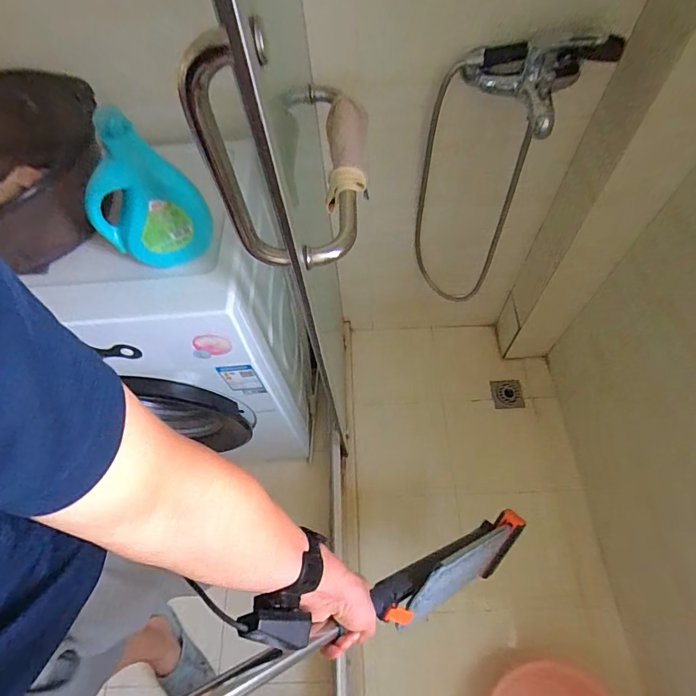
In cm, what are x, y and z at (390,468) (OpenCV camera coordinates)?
(13.4, 38.5, 134.8)

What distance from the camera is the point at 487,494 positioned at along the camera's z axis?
129.4 centimetres

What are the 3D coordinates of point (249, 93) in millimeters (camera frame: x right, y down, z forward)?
(-77, -197, 328)

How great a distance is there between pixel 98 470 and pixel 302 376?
1009mm

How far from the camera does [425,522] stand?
4.113ft

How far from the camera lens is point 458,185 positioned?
990 millimetres

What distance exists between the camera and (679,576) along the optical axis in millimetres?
1042

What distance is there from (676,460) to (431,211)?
921 mm

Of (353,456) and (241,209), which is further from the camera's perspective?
(353,456)

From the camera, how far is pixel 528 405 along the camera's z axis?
139.1 centimetres

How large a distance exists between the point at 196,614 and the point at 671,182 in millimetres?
1481

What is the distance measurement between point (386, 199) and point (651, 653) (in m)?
1.250

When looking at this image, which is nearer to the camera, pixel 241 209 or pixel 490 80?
pixel 241 209

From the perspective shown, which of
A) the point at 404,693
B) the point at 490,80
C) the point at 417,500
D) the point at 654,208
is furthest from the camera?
the point at 417,500

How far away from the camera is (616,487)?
1195 millimetres

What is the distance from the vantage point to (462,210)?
1059mm

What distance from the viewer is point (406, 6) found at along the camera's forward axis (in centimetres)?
74.2

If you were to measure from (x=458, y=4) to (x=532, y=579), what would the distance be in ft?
4.466

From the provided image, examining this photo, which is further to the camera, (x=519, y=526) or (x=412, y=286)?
(x=412, y=286)

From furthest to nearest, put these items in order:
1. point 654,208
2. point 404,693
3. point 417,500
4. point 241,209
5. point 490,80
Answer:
point 417,500
point 404,693
point 654,208
point 490,80
point 241,209

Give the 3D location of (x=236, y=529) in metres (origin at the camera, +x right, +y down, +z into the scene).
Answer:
(-0.086, 0.140, 0.327)

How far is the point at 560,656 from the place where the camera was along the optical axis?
1.040 metres

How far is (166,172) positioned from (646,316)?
1.138 metres
